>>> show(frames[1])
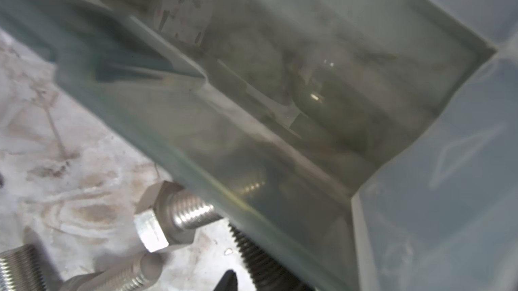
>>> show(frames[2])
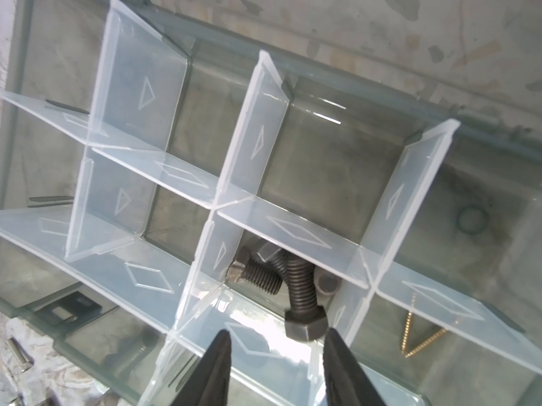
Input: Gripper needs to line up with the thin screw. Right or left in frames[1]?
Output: Left
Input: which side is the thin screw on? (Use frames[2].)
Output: Right
